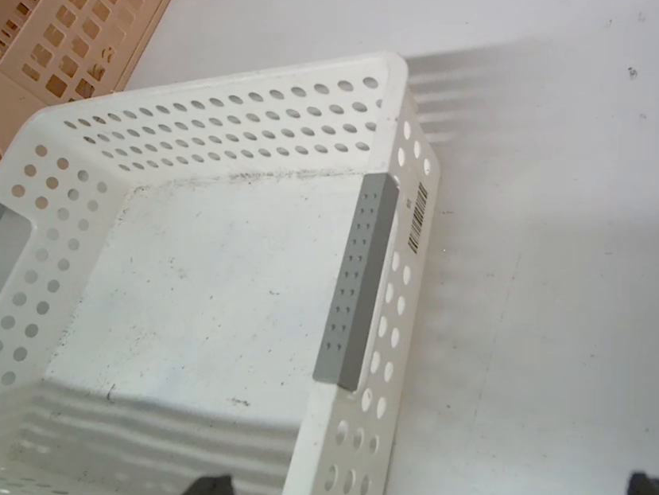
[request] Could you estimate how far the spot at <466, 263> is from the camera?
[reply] I'd estimate 10.9 inches.
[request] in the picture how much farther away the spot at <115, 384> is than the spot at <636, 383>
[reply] About 6.2 inches further away.
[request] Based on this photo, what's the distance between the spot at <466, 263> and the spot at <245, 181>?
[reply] Roughly 7.1 inches.
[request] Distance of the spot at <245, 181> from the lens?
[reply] The camera is 15.4 inches from the spot at <245, 181>.
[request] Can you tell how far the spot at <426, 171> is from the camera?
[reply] I'd say 11.4 inches.
